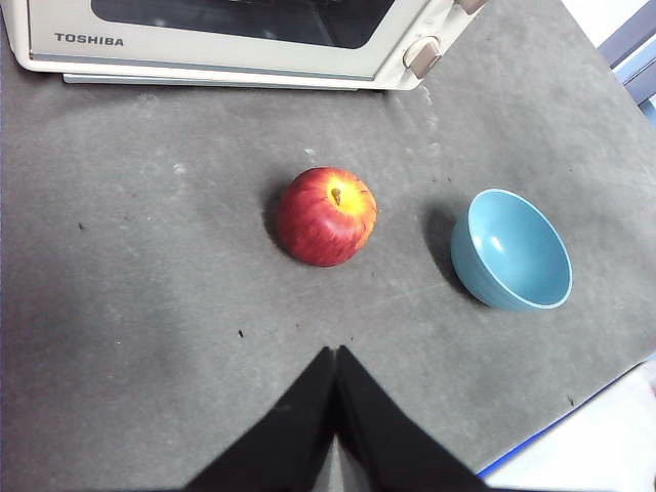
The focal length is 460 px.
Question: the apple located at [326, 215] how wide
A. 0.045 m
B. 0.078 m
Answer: B

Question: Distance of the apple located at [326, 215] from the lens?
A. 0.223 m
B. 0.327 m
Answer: B

